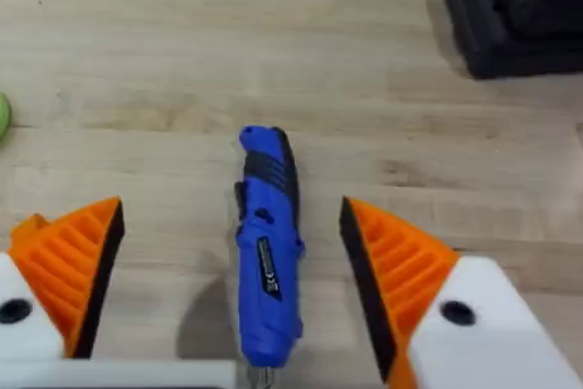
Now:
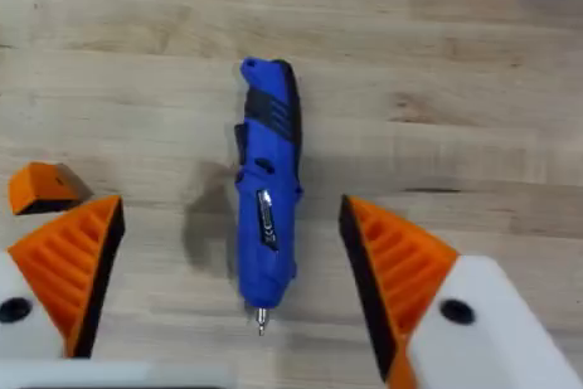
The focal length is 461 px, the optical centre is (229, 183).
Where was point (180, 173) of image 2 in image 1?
[181, 235]
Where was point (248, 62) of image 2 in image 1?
[246, 129]
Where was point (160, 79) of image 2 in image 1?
[165, 152]
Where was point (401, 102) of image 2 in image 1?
[390, 169]
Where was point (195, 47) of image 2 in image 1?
[198, 125]
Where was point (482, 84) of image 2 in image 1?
[464, 153]
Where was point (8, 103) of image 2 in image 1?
[21, 174]
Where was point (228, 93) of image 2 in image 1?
[228, 164]
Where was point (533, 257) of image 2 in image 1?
[551, 318]
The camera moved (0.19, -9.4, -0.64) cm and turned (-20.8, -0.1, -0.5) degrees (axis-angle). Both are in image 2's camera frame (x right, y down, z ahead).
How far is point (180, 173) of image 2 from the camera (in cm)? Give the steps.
In image 1: (181, 235)
Lens distortion: small
Without the rotation = (181, 235) rotated by (20.8, 0.1, 0.5) degrees = (181, 65)
Shift in y = 65 - 173 = -108 px
Pixels from centre = 65 - 183 = -118 px
Depth = (focal length × move down - pixels from centre × move ahead) / shift = (461 × (-9.4) - (-118) × (-0.64)) / (-108) = (-4333.4 - 75.52) / (-108) = -4408.92 / (-108) = 40.8 cm
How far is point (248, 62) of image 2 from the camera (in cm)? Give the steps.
In image 1: (246, 129)
Lens distortion: small
Without the rotation = (246, 129) rotated by (20.8, 0.1, 0.5) degrees = (250, -57)
Shift in y = -57 - 62 = -119 px
Pixels from centre = -57 - 183 = -240 px
Depth = (focal length × move down - pixels from centre × move ahead) / shift = (461 × (-9.4) - (-240) × (-0.64)) / (-119) = (-4333.4 - 153.6) / (-119) = -4487 / (-119) = 37.7 cm
